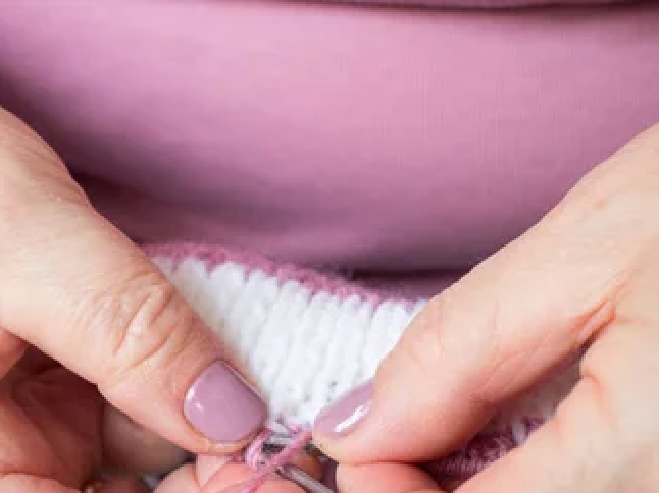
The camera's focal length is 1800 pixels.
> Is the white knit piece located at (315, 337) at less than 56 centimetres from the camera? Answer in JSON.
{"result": true}
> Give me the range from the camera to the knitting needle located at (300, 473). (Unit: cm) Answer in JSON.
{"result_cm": 29.6}
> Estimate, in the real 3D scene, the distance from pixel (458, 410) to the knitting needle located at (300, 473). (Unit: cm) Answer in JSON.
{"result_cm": 3.6}
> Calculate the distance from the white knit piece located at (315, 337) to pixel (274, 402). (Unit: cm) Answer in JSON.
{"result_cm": 1.3}
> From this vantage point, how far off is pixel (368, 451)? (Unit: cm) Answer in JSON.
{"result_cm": 28.2}
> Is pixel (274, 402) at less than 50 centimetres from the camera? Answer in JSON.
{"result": true}
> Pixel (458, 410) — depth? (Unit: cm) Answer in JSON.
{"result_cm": 27.2}
